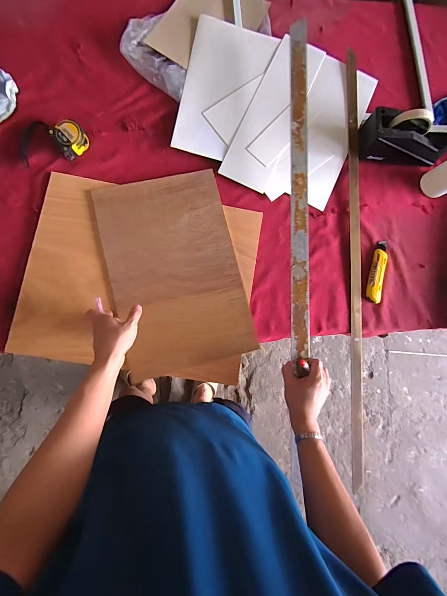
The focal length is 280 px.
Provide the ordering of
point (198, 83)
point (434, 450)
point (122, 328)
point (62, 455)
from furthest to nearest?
point (434, 450) > point (198, 83) > point (122, 328) > point (62, 455)

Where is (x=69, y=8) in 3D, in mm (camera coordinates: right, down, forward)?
(-370, -695, 678)

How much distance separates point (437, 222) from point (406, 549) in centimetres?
153.4

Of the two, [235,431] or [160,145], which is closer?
[235,431]

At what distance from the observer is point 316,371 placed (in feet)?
1.828

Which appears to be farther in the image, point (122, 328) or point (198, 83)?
point (198, 83)

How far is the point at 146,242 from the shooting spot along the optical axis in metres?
0.620

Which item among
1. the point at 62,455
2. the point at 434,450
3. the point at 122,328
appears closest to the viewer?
the point at 62,455

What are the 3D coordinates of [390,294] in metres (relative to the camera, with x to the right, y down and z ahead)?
(0.396, -0.007, 0.672)

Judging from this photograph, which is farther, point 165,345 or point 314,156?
point 314,156

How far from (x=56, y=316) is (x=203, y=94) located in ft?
2.002

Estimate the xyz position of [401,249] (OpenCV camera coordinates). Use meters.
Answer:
(0.439, -0.120, 0.696)

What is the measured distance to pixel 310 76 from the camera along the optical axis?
709 millimetres

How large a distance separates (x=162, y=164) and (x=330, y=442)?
4.578ft

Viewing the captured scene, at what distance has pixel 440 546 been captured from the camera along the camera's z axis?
1.375 metres

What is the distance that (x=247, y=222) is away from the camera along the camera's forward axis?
0.654 metres

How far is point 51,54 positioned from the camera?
672mm

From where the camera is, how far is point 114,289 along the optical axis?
0.605 metres

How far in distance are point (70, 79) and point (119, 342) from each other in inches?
25.56

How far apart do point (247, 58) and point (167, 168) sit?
0.348m

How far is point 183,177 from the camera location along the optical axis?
650 mm

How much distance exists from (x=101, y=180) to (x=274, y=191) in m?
0.393

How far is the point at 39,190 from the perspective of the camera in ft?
2.067
